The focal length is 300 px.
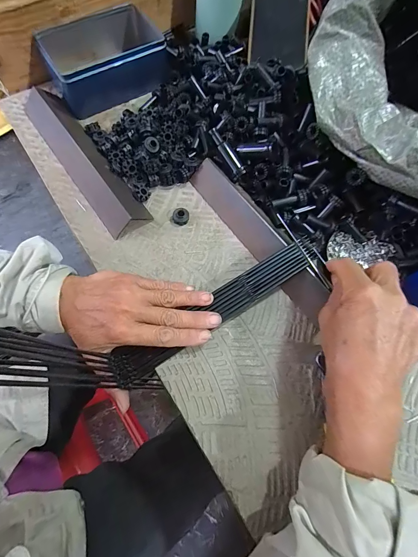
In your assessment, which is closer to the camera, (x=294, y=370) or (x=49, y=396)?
(x=294, y=370)

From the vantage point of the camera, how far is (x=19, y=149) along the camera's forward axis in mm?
1395

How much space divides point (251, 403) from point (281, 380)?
3.6cm

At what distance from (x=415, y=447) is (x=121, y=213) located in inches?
14.06

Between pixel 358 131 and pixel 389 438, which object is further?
pixel 358 131

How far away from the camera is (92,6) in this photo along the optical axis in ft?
1.23

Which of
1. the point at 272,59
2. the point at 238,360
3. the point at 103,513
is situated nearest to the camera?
the point at 238,360

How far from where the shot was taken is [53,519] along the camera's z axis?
35.9cm

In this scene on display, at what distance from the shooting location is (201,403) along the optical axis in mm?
283

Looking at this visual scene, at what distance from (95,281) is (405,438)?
1.069ft

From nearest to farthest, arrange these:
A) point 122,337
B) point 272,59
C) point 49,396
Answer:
point 122,337
point 272,59
point 49,396

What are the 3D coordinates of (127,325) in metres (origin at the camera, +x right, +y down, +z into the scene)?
(-0.074, 0.041, 0.267)

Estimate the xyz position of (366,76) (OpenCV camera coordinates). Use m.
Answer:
(0.160, -0.208, 0.307)

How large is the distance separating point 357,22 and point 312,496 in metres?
0.43

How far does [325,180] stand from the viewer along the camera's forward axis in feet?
1.12

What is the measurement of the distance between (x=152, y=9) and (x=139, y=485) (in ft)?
2.23

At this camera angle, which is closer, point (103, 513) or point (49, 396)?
point (103, 513)

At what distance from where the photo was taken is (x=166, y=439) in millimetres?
487

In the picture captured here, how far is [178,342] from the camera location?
10.97 inches

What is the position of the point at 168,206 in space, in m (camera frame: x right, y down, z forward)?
(-0.049, -0.087, 0.354)

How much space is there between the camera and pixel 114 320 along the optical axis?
266mm

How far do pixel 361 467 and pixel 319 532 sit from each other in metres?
0.05

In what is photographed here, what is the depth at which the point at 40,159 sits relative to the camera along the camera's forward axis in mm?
364
